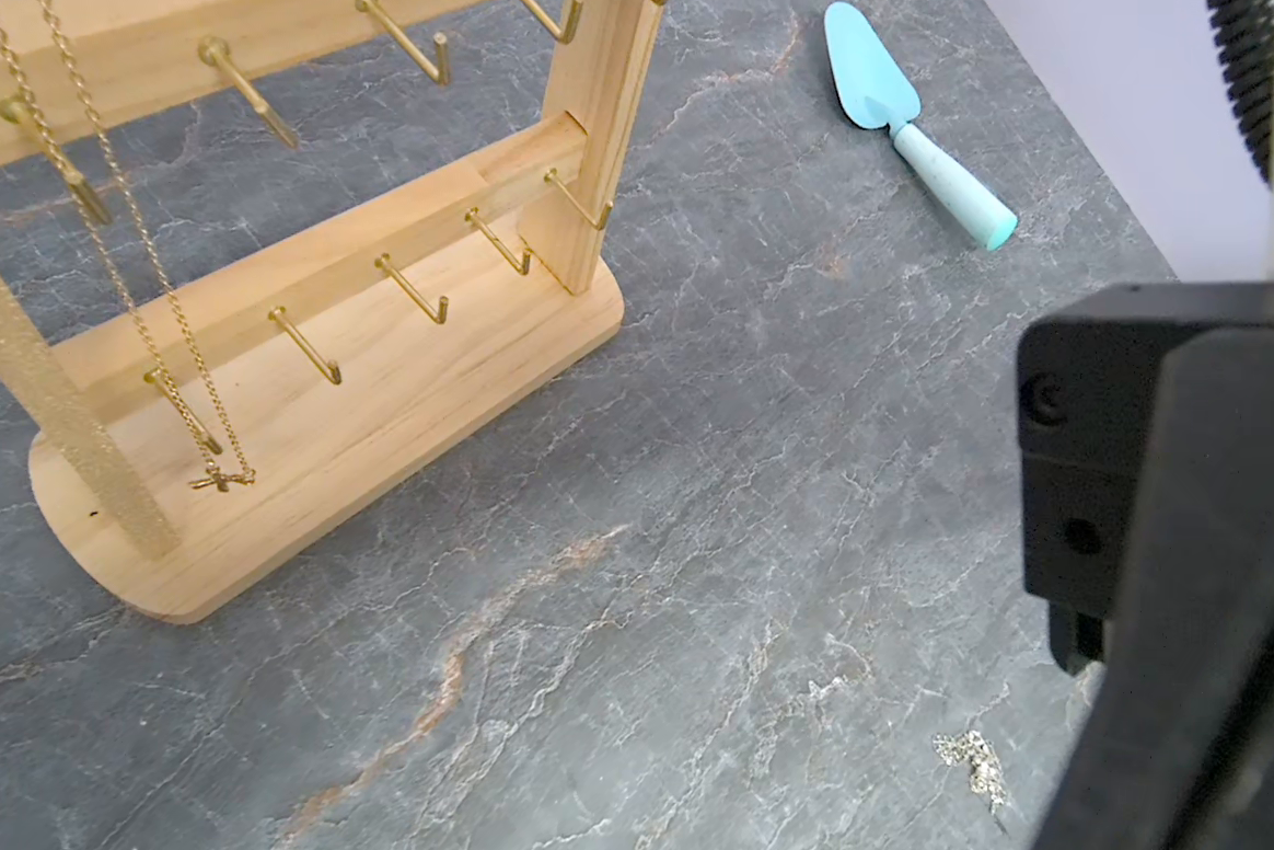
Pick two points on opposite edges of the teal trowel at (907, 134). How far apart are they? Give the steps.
True size ≈ 19.3 cm
Edges: (824, 25), (994, 249)
Size in the image = √((994 - 824)² + (249 - 25)²) = 281 px
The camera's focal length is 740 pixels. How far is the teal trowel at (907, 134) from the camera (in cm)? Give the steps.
Depth = focal length · true size / size in the image = 740 · 19.3 / 281 = 50.8 cm
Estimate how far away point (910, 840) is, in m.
0.34
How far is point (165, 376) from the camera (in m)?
0.22
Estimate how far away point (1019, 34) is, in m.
0.65
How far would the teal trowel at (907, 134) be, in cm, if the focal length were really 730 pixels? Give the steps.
Depth = focal length · true size / size in the image = 730 · 19.3 / 281 = 50.1 cm
